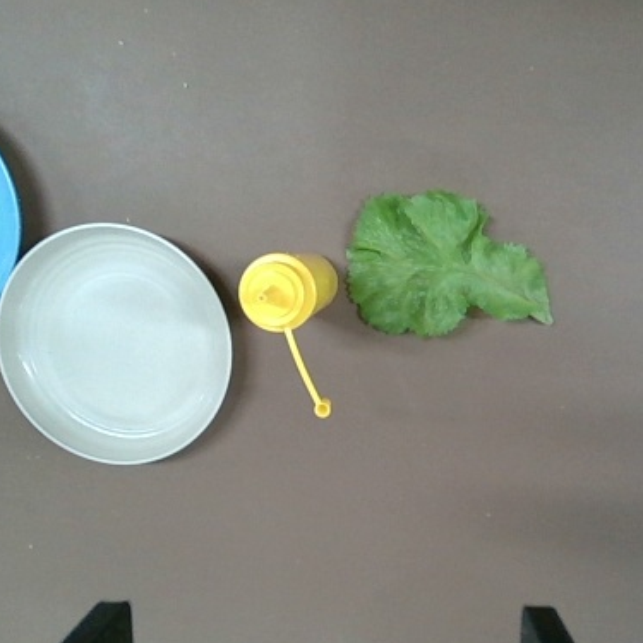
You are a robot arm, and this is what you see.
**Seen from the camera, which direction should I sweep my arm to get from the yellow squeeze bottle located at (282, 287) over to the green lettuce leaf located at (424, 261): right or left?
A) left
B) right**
B)

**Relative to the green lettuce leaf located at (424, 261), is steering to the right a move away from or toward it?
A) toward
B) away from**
A)

